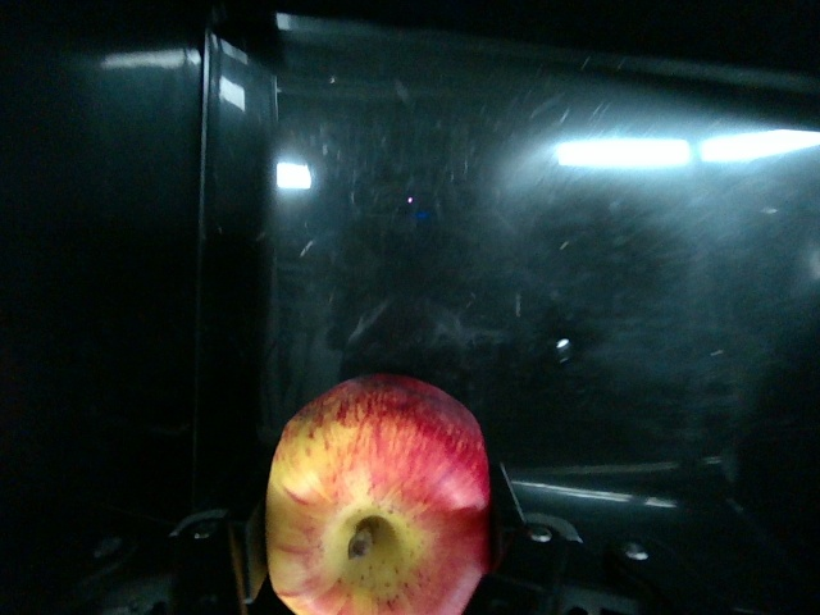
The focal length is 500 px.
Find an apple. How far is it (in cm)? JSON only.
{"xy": [377, 506], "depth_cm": 12.5}
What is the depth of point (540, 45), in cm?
17.1
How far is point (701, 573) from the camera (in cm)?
21.6
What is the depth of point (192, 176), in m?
0.192
